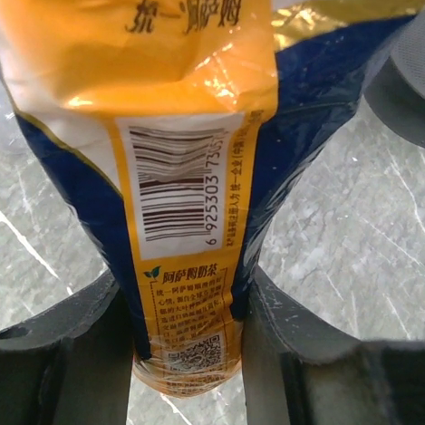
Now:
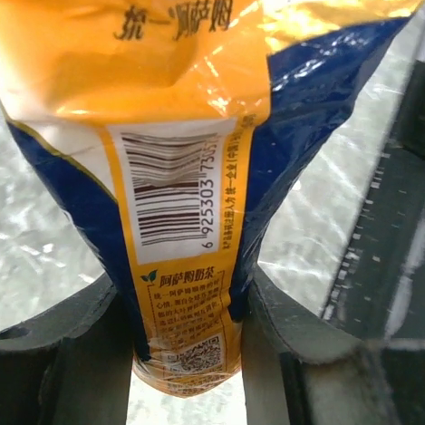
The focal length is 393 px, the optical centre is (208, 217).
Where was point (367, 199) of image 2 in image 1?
out of view
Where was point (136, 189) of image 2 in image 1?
moved
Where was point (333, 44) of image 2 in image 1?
moved
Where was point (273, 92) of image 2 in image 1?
moved
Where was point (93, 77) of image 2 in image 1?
moved
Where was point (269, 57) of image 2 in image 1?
moved
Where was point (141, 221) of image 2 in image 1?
moved
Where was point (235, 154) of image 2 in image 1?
moved
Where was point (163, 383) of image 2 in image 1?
moved
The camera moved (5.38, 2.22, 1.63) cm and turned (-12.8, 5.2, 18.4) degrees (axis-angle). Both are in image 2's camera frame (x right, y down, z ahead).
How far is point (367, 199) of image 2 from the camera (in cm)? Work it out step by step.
In image 1: out of view, so can't triangulate
Depth by eye ≈ 40.8 cm
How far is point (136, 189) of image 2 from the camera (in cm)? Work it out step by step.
In image 1: it moved, so can't triangulate
Depth by eye ≈ 6.4 cm
